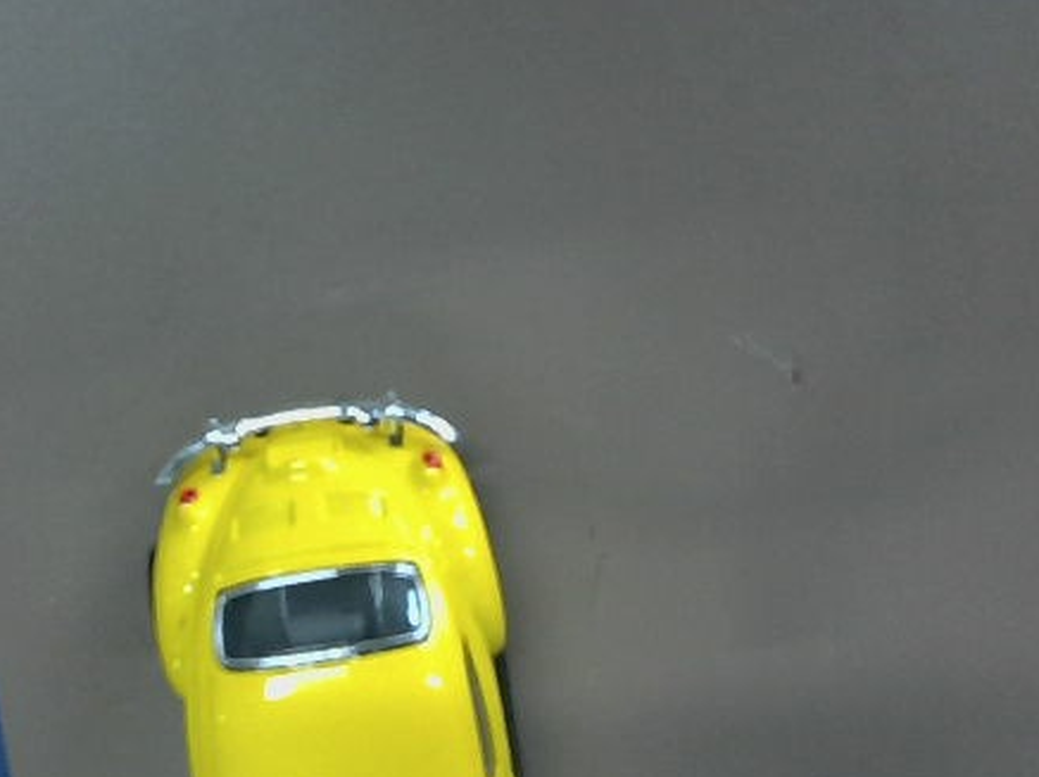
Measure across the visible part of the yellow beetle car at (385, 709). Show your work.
Real span ≈ 4.0 cm
Edge pixels: (189, 740), (502, 692)
Span in the image = sqrt((502 - 189)^2 + (740 - 692)^2) = 317 px
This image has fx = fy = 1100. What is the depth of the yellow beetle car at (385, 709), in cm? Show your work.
Depth = focal length * real span / span in the image = 1100 * 4.0 / 317 = 13.9 cm
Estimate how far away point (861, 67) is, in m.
0.156
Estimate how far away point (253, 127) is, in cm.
15.8
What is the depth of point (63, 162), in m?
0.159
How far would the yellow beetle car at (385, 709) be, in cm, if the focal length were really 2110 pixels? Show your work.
Depth = focal length * real span / span in the image = 2110 * 4.0 / 317 = 26.6 cm
